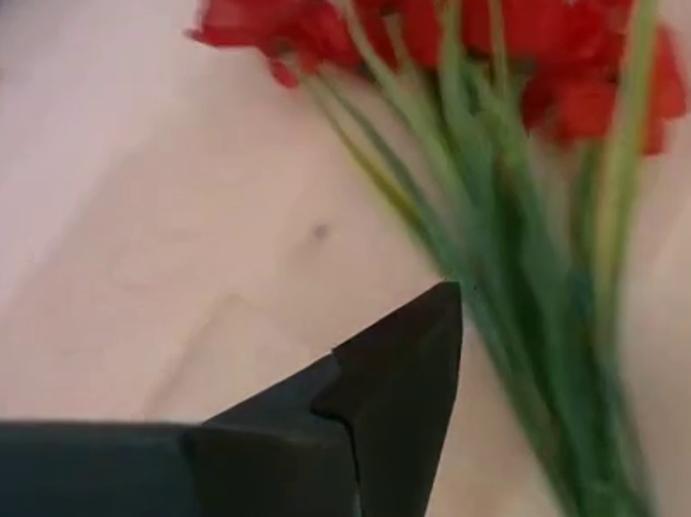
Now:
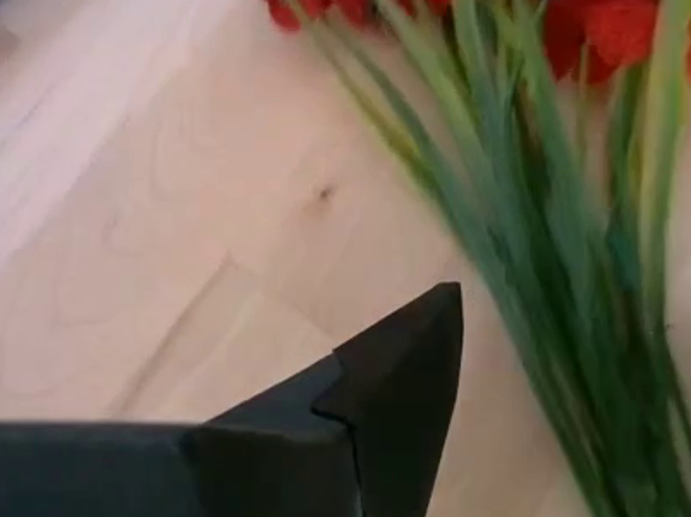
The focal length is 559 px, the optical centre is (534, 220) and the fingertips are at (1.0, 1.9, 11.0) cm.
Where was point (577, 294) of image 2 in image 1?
[547, 324]
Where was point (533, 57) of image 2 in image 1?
[514, 128]
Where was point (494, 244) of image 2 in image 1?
[474, 286]
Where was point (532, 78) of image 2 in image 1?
[512, 145]
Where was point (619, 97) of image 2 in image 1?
[582, 158]
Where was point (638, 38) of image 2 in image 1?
[602, 116]
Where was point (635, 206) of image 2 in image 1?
[593, 253]
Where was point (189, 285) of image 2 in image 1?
[196, 316]
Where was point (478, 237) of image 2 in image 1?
[462, 275]
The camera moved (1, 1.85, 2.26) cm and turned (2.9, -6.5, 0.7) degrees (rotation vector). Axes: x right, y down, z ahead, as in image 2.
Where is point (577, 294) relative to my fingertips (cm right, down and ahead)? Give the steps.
In image 1: (547, 324)
Lens distortion: small
Corrected for the turn = (547, 324) rotated by (-2.9, 6.5, -0.7) degrees = (613, 354)
Parallax in y = 354 - 294 = 60 px
Pixels from centre = 354 - 220 = 134 px
Depth = (focal length × move down - pixels from centre × move ahead) / parallax = (559 × 1.85 - 134 × 2.26) / 60 = (1034.15 - 302.84) / 60 = 731.31 / 60 = 12.2 cm
Right of the camera = (x - centre x) × depth / focal length = (577 - 534) × 12.2 / 559 = 0.9 cm
Down from the camera = (y - centre y) × depth / focal length = (294 - 220) × 12.2 / 559 = 1.6 cm
Offset = (right, down, depth) - fingertips = (0.9, 1.6, 12.2) - (1.0, 1.9, 11.0) = (-0.1, -0.3, 1.2) cm
Between the fingers? maybe
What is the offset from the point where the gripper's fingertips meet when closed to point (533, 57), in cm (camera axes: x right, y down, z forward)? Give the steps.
In image 1: (514, 128)
Lens distortion: small
Corrected for the turn = (514, 128) rotated by (-2.9, 6.5, -0.7) degrees = (576, 157)
Parallax in y = 157 - 57 = 100 px
Pixels from centre = 157 - 220 = -63 px
Depth = (focal length × move down - pixels from centre × move ahead) / parallax = (559 × 1.85 - (-63) × 2.26) / 100 = (1034.15 - (-142.38)) / 100 = 1176.53 / 100 = 11.8 cm
Right of the camera = (x - centre x) × depth / focal length = (533 - 534) × 11.8 / 559 = 0.0 cm
Down from the camera = (y - centre y) × depth / focal length = (57 - 220) × 11.8 / 559 = -3.4 cm
Offset = (right, down, depth) - fingertips = (0.0, -3.4, 11.8) - (1.0, 1.9, 11.0) = (-1.0, -5.3, 0.8) cm
Between the fingers? no
